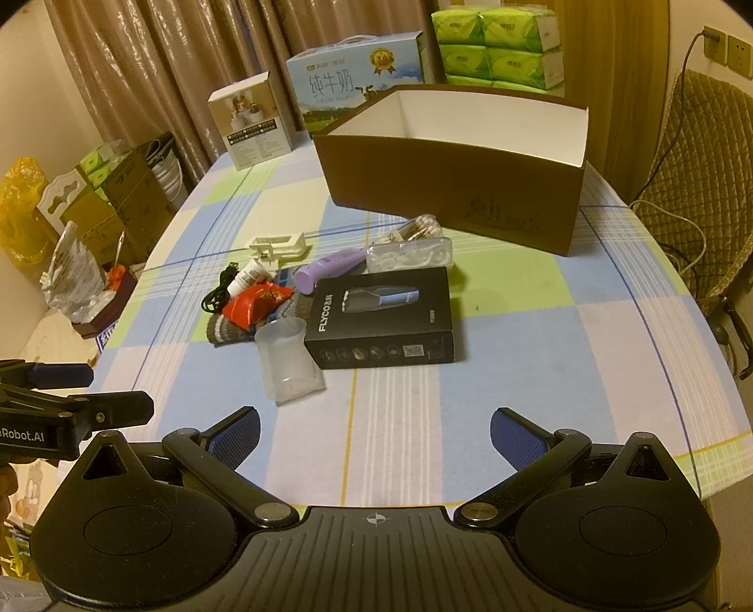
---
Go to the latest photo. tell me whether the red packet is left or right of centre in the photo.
Left

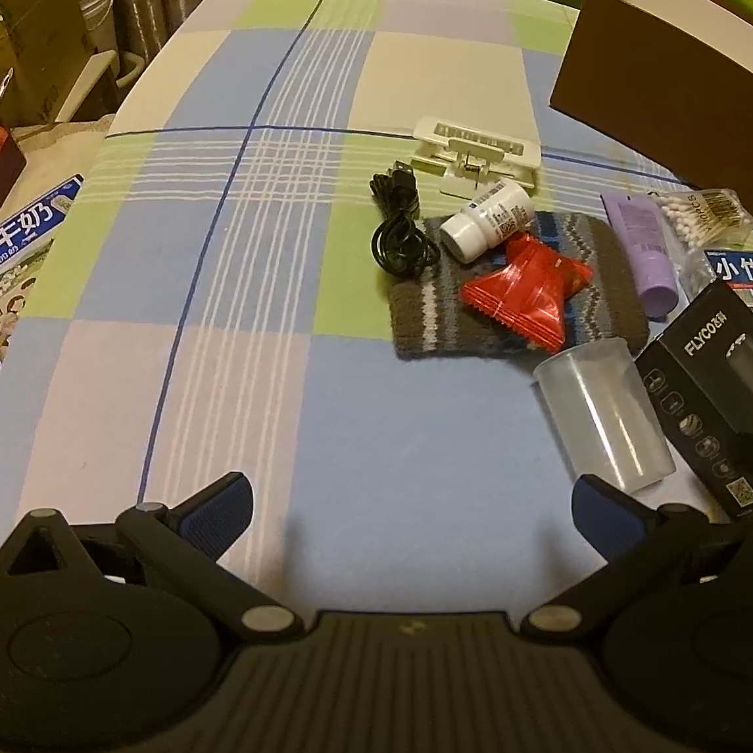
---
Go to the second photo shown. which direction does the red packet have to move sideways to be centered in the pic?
Left

